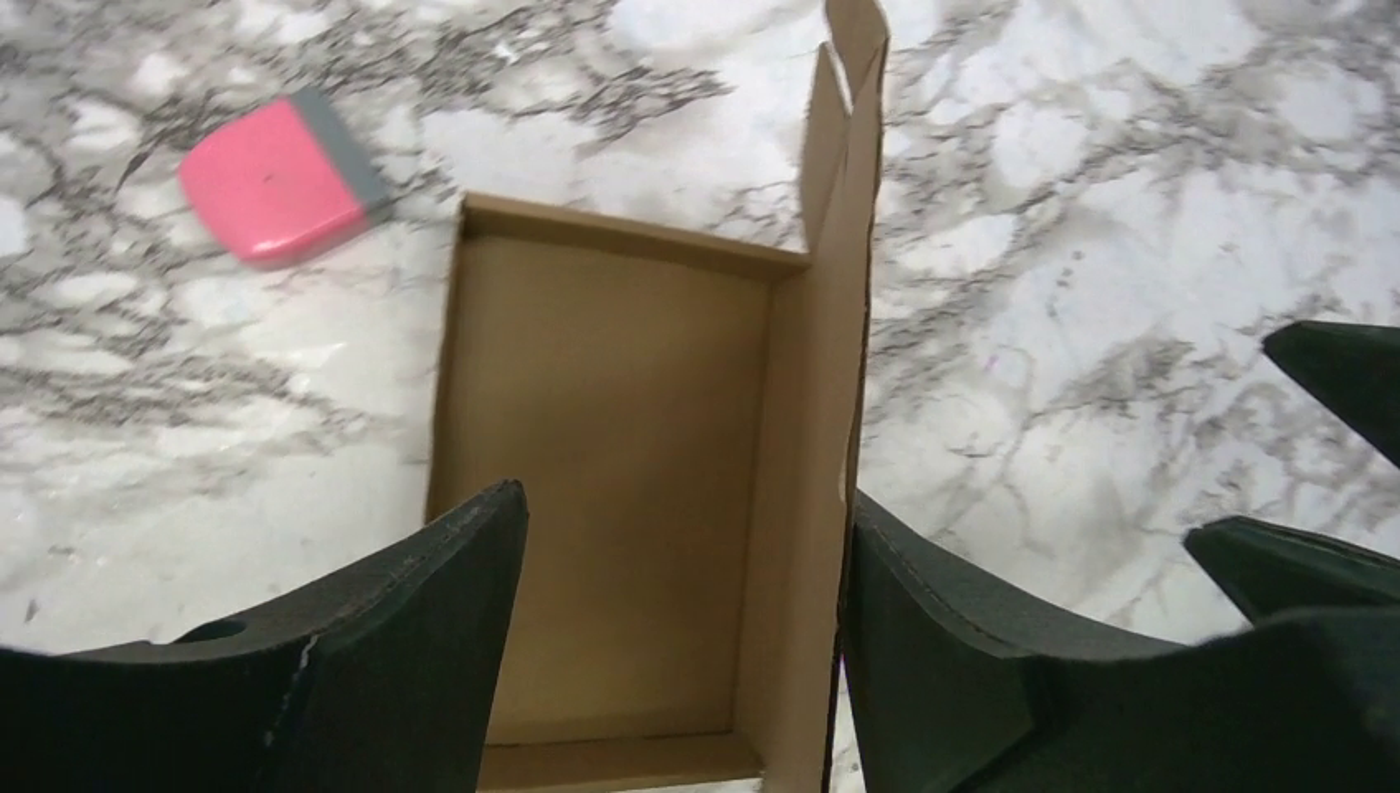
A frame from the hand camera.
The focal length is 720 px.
With sorted(objs, key=lambda o: o.x), would the pink eraser appear before or after a detection at the image's centre column?
before
Would the pink eraser have to move rightward in the picture to reach its centre?
yes
